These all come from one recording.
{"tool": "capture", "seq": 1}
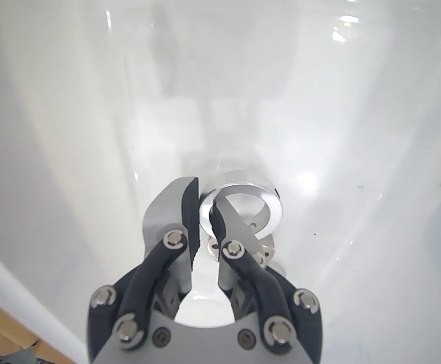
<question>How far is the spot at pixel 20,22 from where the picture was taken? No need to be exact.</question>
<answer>10cm.</answer>
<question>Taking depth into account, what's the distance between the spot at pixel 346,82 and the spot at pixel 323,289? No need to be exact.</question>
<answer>19cm.</answer>
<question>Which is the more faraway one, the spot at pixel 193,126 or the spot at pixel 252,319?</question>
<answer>The spot at pixel 193,126.</answer>
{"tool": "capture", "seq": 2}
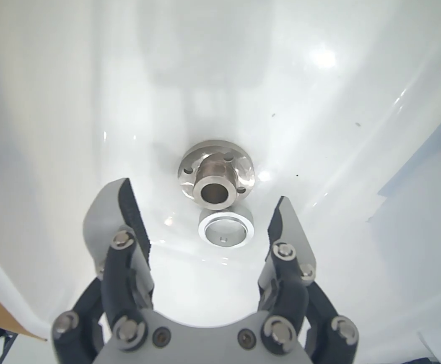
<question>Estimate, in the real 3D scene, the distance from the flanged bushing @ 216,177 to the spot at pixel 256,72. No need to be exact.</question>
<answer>6cm.</answer>
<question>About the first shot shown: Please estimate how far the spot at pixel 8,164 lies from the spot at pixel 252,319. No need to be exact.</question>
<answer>17cm.</answer>
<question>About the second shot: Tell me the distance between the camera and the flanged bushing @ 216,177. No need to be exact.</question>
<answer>13cm.</answer>
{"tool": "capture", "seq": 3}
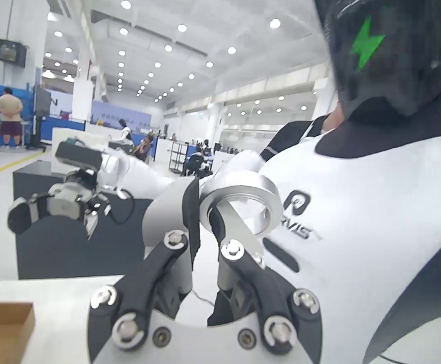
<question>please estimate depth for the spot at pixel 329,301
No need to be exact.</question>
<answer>21cm.</answer>
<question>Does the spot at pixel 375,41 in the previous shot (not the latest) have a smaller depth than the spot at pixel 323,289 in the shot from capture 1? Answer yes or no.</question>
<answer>Yes.</answer>
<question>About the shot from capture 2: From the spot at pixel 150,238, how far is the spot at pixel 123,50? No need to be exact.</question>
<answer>16cm.</answer>
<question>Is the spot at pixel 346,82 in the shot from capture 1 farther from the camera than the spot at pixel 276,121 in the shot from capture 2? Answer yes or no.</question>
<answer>No.</answer>
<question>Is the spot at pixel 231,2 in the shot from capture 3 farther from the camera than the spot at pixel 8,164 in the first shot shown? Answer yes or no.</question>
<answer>Yes.</answer>
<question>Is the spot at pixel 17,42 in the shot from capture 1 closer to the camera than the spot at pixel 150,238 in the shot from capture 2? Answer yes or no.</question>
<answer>Yes.</answer>
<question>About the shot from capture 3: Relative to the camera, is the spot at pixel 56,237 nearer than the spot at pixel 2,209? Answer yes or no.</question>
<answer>Yes.</answer>
